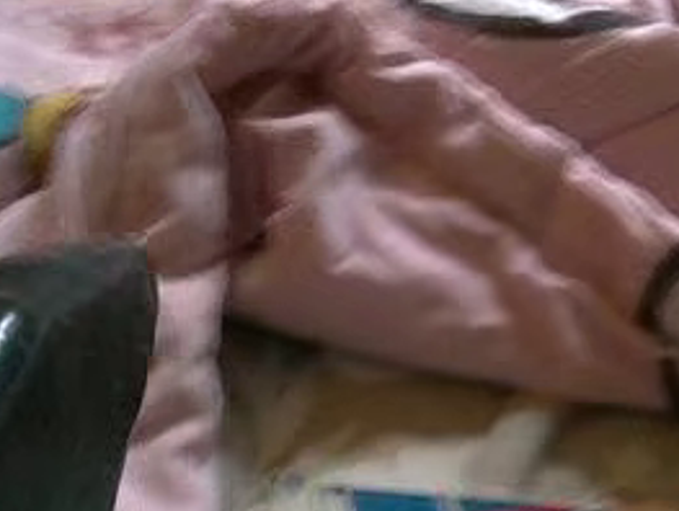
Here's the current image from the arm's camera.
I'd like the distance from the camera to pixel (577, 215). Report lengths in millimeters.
383 mm
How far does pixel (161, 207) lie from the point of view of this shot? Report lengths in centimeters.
38.2 cm
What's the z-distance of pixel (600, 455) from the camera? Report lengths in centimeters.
37.5 cm
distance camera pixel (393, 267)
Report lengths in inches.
15.2 in
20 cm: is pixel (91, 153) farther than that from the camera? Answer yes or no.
yes
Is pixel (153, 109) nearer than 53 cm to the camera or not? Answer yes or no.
yes
